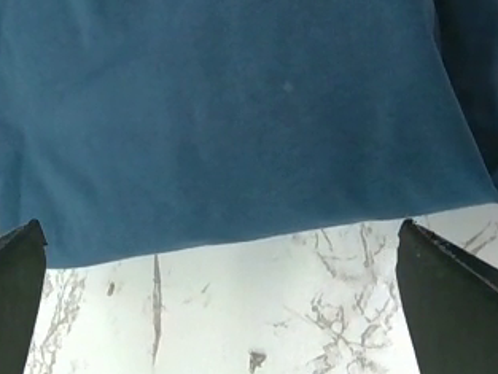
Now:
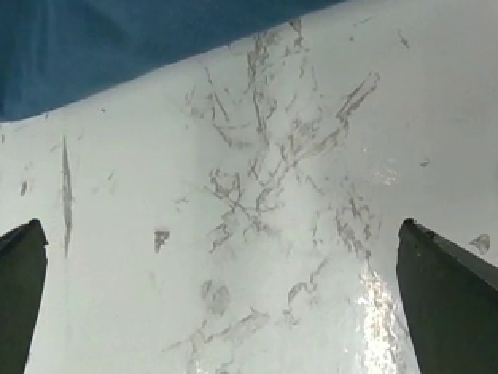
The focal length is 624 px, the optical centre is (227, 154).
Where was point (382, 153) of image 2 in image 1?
out of view
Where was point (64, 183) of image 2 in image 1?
[154, 290]
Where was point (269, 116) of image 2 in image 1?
[377, 252]
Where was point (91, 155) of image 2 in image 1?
[184, 265]
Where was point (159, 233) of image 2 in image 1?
[255, 354]
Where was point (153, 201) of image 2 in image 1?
[249, 321]
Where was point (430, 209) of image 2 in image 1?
out of view
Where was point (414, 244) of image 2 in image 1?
on the gripper
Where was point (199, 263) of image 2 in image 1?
out of view
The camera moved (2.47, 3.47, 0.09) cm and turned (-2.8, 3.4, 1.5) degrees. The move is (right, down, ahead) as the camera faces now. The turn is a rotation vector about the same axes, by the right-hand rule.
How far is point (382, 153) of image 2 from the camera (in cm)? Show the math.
In image 1: out of view, so can't triangulate
Estimated depth ≈ 19.2 cm
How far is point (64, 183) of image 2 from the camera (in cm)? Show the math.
In image 1: (154, 290)
Lens distortion: small
With the camera's turn undone = (154, 290) rotated by (2.8, -3.4, -1.5) degrees = (120, 262)
Disparity in y = 262 − 183 = 79 px
Pixels from centre = 262 − 154 = 108 px
Depth = (focal length × move down − pixels from centre × move ahead) ÷ disparity = (624 × 3.47 − 108 × 0.09) ÷ 79 = (2165.28 − 9.72) ÷ 79 = 2155.56 ÷ 79 = 27.3 cm
